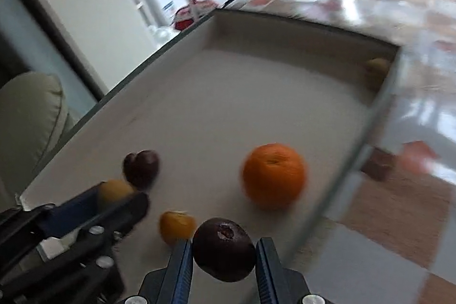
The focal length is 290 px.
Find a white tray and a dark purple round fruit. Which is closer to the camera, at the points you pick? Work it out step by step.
White tray: pixel (243, 81), depth ≈ 25.6 cm
Dark purple round fruit: pixel (222, 247), depth ≈ 11.2 cm
Depths: 11.2 < 25.6
Closer to the camera: dark purple round fruit
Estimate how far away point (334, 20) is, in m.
0.28
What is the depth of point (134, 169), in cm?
20.0
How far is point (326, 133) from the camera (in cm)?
20.1
